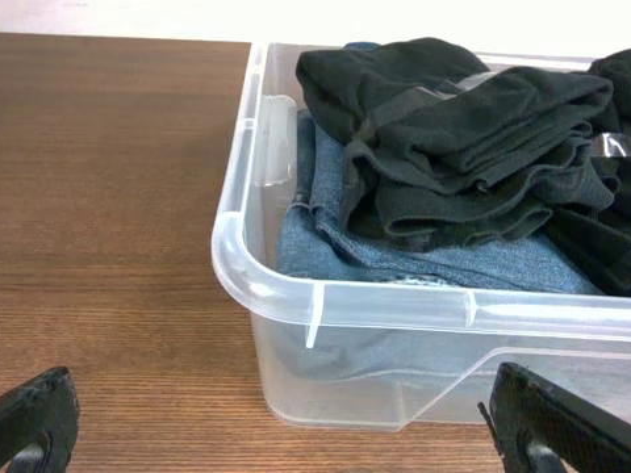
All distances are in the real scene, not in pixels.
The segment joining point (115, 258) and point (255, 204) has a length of 16.8 cm.
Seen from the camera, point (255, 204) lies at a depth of 16.6 cm.
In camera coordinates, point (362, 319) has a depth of 11.6 cm.
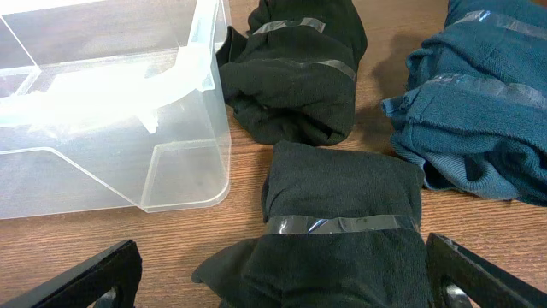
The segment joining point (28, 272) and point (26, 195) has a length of 6.3 cm.
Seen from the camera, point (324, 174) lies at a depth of 19.9 cm.
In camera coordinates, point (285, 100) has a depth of 22.5 cm.
